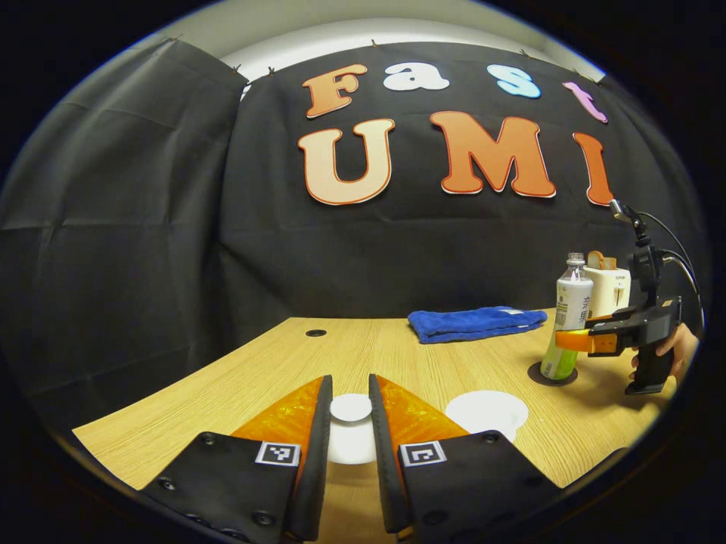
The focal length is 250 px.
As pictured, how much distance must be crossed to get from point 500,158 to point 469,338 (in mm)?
604

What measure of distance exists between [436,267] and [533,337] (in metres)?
0.357

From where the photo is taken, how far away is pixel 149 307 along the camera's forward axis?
403 mm

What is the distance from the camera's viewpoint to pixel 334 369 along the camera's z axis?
0.425 m

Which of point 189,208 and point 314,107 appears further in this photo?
point 314,107

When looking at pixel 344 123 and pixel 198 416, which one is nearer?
pixel 198 416

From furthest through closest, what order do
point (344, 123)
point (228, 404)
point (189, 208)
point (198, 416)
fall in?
point (344, 123) → point (189, 208) → point (228, 404) → point (198, 416)

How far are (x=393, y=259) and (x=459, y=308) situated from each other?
0.265 m

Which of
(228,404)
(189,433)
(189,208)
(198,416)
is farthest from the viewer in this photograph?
(189,208)

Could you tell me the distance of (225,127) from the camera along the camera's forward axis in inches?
27.66

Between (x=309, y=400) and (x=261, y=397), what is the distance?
26.9 centimetres

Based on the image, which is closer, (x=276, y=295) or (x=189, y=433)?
(x=189, y=433)

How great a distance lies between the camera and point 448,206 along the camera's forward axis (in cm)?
65.2

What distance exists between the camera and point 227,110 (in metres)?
0.691

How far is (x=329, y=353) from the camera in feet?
1.667

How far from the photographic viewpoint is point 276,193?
0.771m

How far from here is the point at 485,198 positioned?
61.9 centimetres

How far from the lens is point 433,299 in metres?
0.703

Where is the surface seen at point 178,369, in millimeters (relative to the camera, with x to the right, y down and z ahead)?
(-467, 287, 439)

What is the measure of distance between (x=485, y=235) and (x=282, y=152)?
2.521ft

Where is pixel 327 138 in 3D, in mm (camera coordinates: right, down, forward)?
(-114, -532, 723)

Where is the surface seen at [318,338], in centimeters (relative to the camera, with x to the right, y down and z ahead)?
(-11.5, 19.7, 59.7)

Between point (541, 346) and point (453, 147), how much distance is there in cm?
66.6
